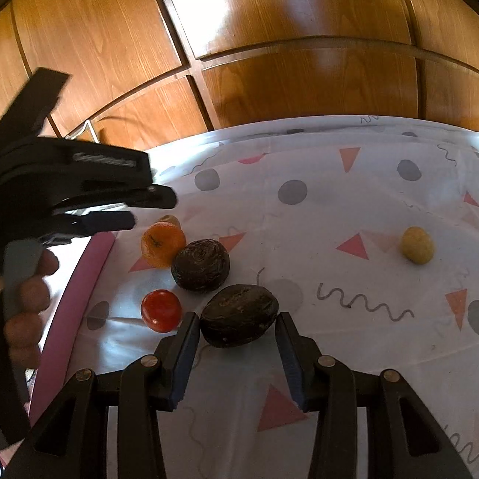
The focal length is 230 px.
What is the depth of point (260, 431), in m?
0.092
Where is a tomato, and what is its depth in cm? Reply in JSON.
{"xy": [161, 310], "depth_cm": 14.0}
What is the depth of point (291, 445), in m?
0.083
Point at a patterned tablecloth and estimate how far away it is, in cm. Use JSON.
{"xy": [352, 206], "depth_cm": 18.5}
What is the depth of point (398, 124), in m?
0.250
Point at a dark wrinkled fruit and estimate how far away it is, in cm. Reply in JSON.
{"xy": [238, 314], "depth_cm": 11.0}
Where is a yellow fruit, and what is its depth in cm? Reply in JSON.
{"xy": [417, 244], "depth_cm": 12.4}
